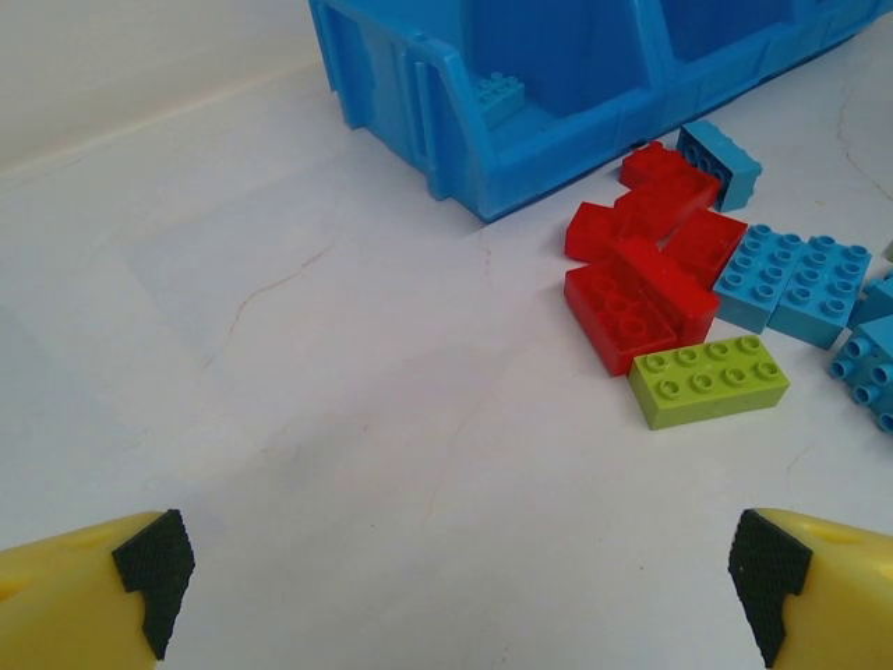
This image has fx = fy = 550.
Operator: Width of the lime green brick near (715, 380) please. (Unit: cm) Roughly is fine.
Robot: 4cm
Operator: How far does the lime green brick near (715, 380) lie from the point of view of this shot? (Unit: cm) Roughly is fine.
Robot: 26cm
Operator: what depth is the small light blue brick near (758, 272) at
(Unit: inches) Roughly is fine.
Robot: 12in
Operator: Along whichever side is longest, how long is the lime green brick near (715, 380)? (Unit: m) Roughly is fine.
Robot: 0.07m
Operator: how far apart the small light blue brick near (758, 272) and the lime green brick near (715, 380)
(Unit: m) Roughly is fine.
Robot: 0.08m
